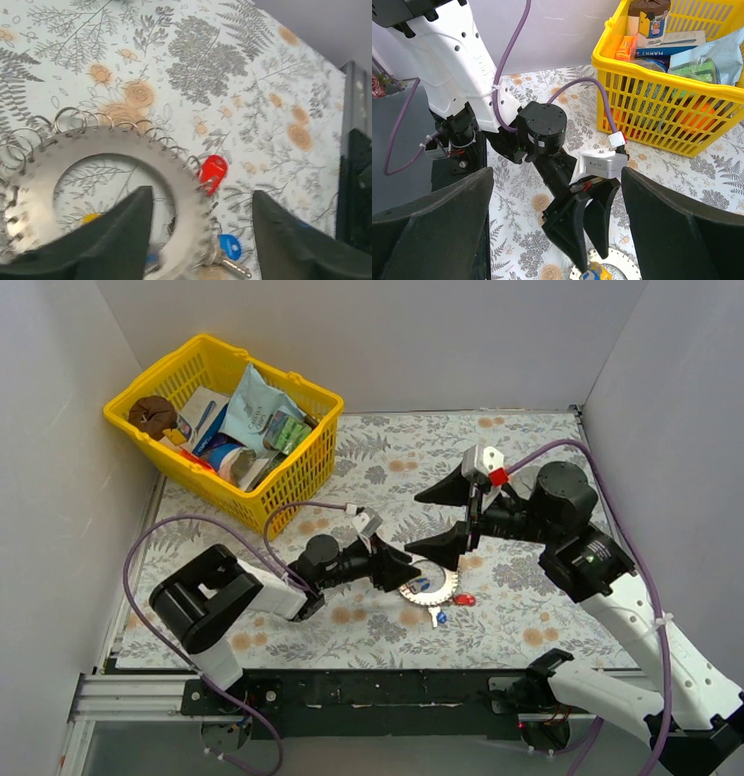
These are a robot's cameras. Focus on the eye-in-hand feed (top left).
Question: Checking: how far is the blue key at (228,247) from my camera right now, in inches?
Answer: ~10.5 inches.

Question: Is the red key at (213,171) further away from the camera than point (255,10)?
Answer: Nope.

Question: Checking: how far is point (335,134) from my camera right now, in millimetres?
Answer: ~454 millimetres.

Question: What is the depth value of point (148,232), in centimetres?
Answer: ~13.7 centimetres.

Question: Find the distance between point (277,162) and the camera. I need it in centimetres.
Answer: ~36.3 centimetres.

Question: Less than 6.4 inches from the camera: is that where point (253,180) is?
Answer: Nope.

